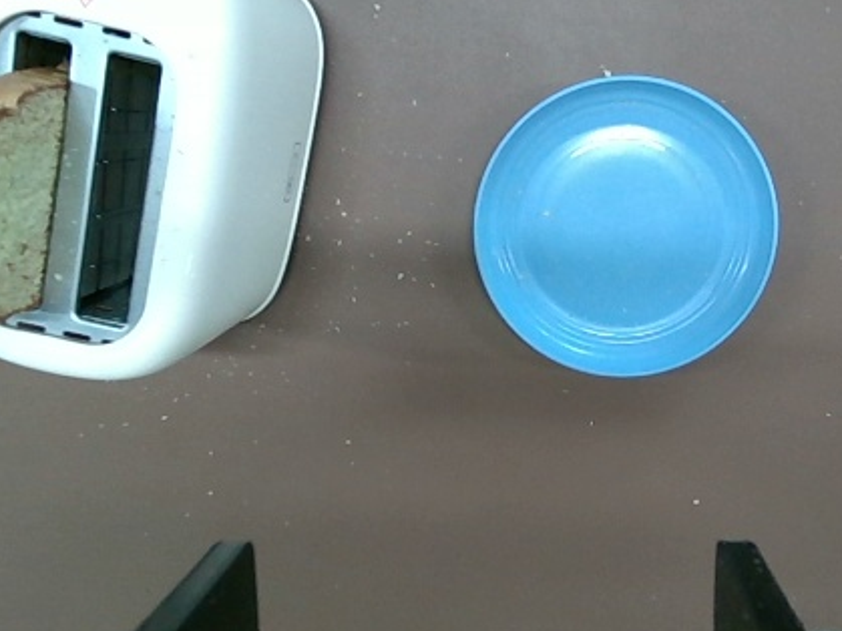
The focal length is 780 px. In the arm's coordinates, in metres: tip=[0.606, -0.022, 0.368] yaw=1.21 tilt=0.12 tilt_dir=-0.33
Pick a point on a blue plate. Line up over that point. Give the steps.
Blue plate: at (625, 226)
Spot straight below the gripper: (520, 243)
Offset right in the image ≈ 0.072 m
Offset up in the image ≈ 0.010 m
Image right, in the arm's axes = (cos(yaw), sin(yaw)) = (cos(1.21), sin(1.21)) = (0.353, 0.936)
Image up, in the arm's axes = (-sin(yaw), cos(yaw)) = (-0.936, 0.353)
Move = offset right * image right + offset up * image up = 0.072 * (0.353, 0.936) + 0.010 * (-0.936, 0.353) = (0.016, 0.071) m
Target = tip + move = (0.606, -0.022) + (0.016, 0.071) = (0.622, 0.049) m
Distance to move = sqrt(0.016^2 + 0.071^2) = 0.073 m
Lined up before the move (within 0.02 m)? 0.073 >= 0.02, so no
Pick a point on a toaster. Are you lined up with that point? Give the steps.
Toaster: at (193, 49)
Spot straight below the gripper: (520, 243)
Offset right in the image ≈ -0.142 m
Offset up in the image ≈ 0.119 m
Image right, in the arm's axes = (cos(yaw), sin(yaw)) = (cos(1.21), sin(1.21)) = (0.353, 0.936)
Image up, in the arm's axes = (-sin(yaw), cos(yaw)) = (-0.936, 0.353)
Move = offset right * image right + offset up * image up = -0.142 * (0.353, 0.936) + 0.119 * (-0.936, 0.353) = (-0.162, -0.091) m
Target = tip + move = (0.606, -0.022) + (-0.162, -0.091) = (0.444, -0.113) m
Distance to move = sqrt((-0.162)^2 + (-0.091)^2) = 0.186 m
Lined up (within 0.02 m)? 0.186 >= 0.02, so no
